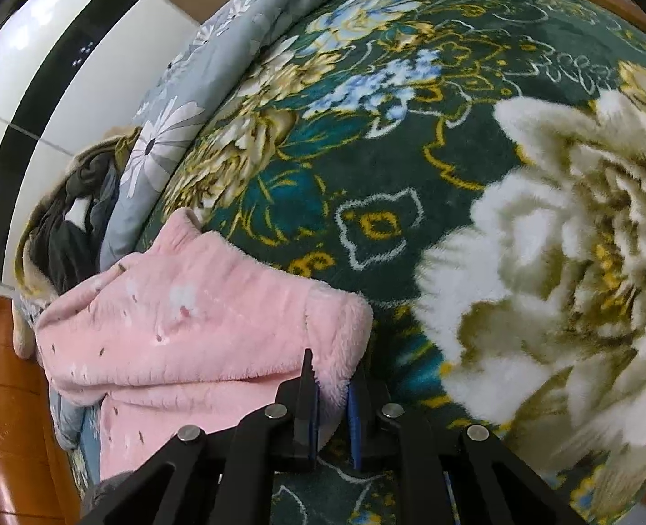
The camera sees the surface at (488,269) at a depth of 0.113 meters.
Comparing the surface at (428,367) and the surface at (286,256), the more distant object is the surface at (286,256).
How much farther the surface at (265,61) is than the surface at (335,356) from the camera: 0.252 meters.
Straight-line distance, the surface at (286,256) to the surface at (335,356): 0.093 meters.
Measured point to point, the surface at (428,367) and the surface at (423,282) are 0.041 meters apart.
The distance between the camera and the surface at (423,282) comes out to 0.129 meters.
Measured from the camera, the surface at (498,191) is 0.119 meters away.
